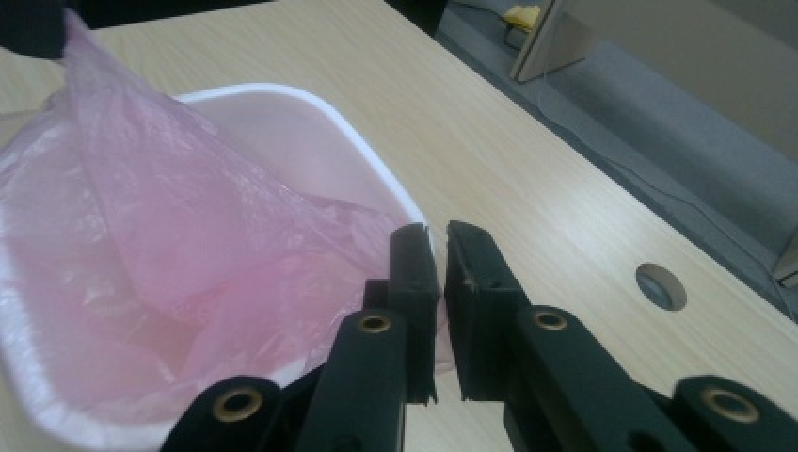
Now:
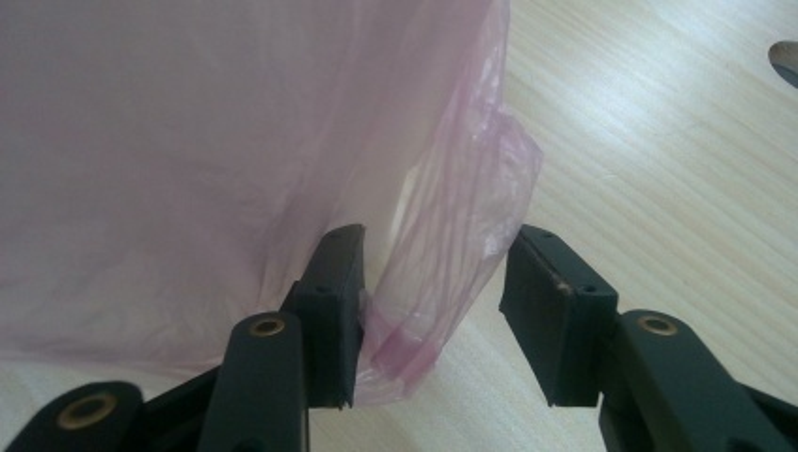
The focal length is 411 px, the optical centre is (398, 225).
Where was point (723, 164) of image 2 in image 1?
hidden
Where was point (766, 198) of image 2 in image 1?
hidden
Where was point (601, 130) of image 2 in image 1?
hidden
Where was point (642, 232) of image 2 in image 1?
hidden
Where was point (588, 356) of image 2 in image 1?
on the gripper
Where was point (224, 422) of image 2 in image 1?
on the gripper
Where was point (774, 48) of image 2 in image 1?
[639, 267]
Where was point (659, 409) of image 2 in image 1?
on the gripper
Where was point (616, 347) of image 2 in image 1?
on the gripper
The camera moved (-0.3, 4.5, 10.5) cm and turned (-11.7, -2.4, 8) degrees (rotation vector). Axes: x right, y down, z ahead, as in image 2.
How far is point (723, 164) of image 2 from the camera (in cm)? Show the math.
Same point in image 1: hidden, so can't triangulate
Depth: about 21.6 cm
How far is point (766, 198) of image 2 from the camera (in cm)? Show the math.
Same point in image 1: hidden, so can't triangulate
Depth: about 21.0 cm
